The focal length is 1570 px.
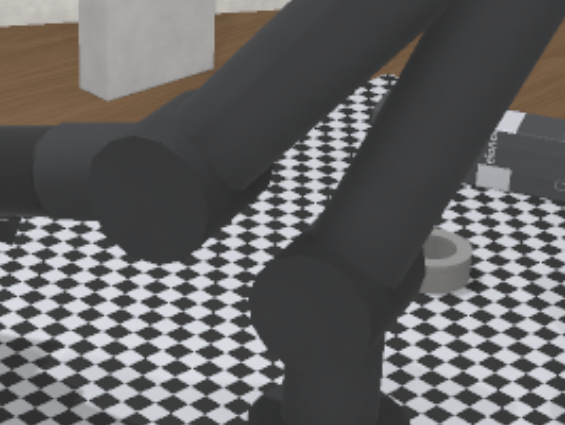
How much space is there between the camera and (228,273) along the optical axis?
3.152 ft

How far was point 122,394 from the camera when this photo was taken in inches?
32.94

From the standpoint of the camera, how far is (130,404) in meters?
0.828

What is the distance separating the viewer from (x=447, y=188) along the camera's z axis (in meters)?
0.673

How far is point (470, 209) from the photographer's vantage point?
105.5 centimetres

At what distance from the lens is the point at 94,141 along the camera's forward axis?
724mm

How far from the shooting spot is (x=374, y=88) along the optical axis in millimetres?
1239

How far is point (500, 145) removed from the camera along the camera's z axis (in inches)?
42.08
